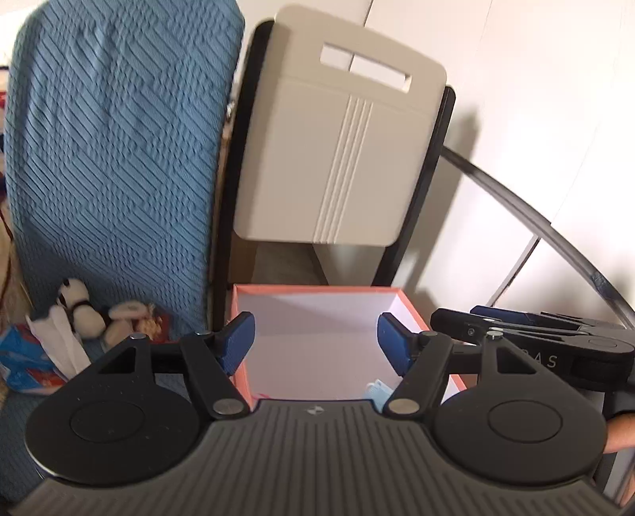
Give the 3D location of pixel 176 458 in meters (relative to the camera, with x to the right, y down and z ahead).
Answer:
(-0.026, 0.039, 0.041)

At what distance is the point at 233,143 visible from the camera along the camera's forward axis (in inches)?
13.94

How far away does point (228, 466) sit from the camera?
4.1 centimetres

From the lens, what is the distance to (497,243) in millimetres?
463

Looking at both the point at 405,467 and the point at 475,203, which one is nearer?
the point at 405,467

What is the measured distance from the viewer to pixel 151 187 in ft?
1.158

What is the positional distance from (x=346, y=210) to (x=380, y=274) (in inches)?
7.08

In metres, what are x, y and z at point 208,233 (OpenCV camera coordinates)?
(-0.153, -0.023, 0.405)

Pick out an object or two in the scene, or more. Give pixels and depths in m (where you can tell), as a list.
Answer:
- tissue pack [28, 358]
- pink box [318, 288]: 0.491 m
- blue knitted cushion cover [110, 159]: 0.314 m
- black-and-white plush toy [77, 309]: 0.361 m

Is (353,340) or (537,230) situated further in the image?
(353,340)

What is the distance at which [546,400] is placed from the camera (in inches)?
1.97

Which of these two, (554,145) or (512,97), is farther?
(512,97)

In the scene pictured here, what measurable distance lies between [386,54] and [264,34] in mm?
181

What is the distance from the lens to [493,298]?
462 mm

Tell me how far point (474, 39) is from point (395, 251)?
1.812 feet

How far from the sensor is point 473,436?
1.80 inches

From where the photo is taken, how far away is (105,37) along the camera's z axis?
0.227m

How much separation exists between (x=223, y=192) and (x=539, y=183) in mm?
507
